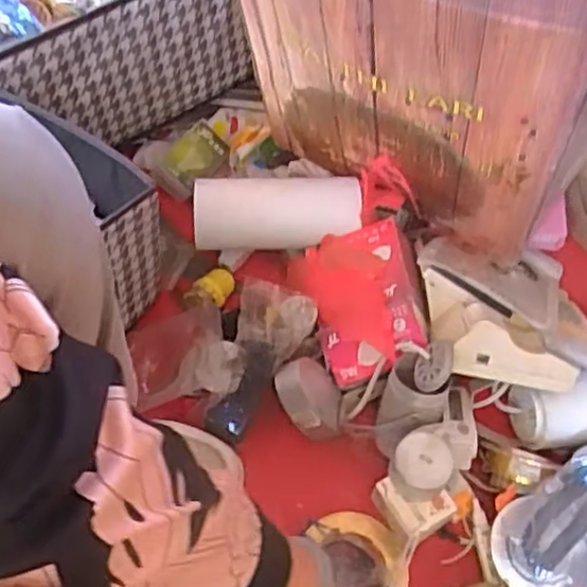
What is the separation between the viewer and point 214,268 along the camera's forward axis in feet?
2.610

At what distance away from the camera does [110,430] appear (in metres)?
0.323

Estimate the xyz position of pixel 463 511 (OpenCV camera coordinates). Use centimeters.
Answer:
(15.5, 19.7, 69.0)

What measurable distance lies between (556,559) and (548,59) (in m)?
0.407

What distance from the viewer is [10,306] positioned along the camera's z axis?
0.974ft

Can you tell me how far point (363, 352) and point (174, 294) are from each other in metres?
0.225

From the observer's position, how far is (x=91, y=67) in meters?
0.728

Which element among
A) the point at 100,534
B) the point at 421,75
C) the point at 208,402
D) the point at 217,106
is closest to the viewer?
the point at 100,534

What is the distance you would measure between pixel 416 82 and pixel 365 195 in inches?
8.62

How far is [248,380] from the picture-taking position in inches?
27.88

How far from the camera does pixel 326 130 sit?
28.18 inches

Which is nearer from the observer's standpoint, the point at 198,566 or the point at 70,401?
the point at 70,401

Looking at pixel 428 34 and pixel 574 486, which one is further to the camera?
pixel 574 486

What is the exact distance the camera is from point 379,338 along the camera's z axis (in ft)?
2.280

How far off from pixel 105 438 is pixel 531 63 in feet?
1.177

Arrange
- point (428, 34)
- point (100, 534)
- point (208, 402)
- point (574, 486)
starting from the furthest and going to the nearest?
point (208, 402), point (574, 486), point (428, 34), point (100, 534)

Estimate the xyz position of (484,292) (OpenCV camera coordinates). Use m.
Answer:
(0.179, -0.002, 0.684)

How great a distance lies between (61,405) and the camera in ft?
0.961

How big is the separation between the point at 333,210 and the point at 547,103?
27.9 cm

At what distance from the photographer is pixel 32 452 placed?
285 mm

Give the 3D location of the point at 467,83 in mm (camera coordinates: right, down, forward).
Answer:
(129, -156, 523)

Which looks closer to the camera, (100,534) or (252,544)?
(100,534)

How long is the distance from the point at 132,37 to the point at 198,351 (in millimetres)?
337
